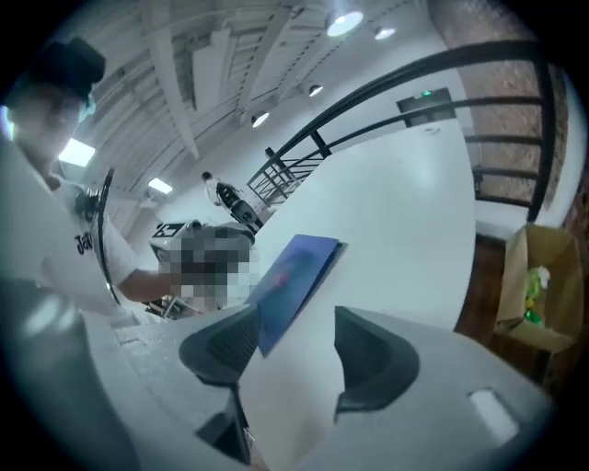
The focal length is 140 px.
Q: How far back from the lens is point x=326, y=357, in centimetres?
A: It's 12.3 cm away.
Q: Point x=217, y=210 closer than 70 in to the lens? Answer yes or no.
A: No
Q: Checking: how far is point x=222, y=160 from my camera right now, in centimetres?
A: The camera is 391.2 cm from point x=222, y=160.
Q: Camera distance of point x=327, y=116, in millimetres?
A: Approximately 757 mm.
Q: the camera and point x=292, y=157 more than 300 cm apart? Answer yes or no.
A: Yes
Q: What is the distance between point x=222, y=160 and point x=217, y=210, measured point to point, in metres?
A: Around 1.648 m.
